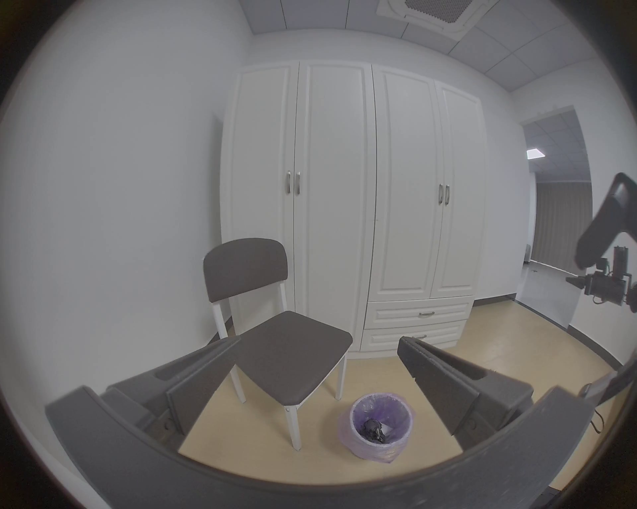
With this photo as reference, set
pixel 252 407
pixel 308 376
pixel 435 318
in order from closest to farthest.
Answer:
pixel 308 376, pixel 252 407, pixel 435 318

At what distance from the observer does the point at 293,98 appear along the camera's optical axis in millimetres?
683

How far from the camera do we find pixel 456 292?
35.57 inches

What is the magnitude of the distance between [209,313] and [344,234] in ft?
3.365

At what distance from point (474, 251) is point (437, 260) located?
0.305 m

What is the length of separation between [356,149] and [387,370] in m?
1.269

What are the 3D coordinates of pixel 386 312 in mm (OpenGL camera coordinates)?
(395, -331, -927)

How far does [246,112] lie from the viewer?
69.9cm

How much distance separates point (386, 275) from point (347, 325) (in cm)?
36.4

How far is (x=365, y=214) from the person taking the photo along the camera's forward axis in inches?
32.09

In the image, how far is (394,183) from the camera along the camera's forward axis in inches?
30.62

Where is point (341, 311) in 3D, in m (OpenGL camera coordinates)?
(0.130, -0.315, -0.933)

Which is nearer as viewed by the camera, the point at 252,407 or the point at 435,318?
the point at 252,407

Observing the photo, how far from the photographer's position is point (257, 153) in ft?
2.468

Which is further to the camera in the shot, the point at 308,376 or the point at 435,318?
the point at 435,318

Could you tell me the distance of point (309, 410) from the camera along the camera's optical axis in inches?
26.10

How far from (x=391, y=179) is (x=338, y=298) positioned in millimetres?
681

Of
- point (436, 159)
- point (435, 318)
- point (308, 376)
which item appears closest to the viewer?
point (308, 376)

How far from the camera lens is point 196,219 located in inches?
35.34

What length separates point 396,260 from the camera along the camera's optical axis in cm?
86.5

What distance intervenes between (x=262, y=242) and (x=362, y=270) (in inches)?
20.35

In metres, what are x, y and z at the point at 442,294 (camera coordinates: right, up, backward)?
(0.773, -0.244, -0.907)
